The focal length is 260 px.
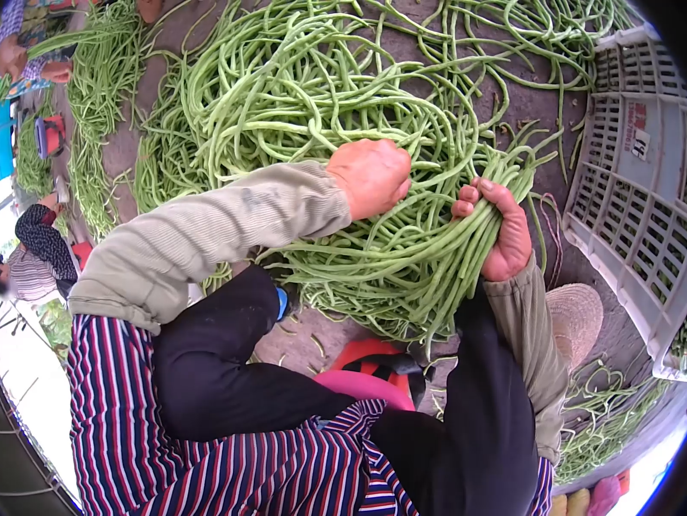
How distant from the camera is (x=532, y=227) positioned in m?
0.377

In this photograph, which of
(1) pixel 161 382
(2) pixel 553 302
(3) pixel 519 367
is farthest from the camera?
(2) pixel 553 302

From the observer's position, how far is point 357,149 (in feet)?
0.823

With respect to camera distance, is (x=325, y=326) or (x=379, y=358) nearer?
(x=379, y=358)

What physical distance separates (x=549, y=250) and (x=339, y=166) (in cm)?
42.8

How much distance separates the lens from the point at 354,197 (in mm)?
239

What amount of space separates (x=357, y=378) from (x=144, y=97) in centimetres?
87.0

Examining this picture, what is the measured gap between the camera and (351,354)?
594 millimetres

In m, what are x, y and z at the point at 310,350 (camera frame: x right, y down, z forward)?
(-0.089, 0.259, 0.702)

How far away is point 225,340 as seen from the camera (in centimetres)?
24.4

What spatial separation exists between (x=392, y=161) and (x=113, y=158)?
0.896 metres

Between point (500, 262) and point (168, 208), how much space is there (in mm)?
317

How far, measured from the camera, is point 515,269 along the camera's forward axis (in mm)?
234

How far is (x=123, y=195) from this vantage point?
64.4 cm

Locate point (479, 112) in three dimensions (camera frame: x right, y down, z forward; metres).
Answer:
(0.217, -0.224, 0.326)

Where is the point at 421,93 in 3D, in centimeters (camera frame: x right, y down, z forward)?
(12.6, -25.1, 33.7)

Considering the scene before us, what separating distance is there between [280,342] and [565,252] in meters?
0.748

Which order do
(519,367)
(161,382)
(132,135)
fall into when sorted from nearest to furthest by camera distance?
(161,382) < (519,367) < (132,135)

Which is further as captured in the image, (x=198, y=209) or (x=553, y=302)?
(x=553, y=302)

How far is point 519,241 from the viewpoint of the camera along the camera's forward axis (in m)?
0.226

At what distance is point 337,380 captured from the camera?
46.7 cm

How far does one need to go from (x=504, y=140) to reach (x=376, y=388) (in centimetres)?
48.8
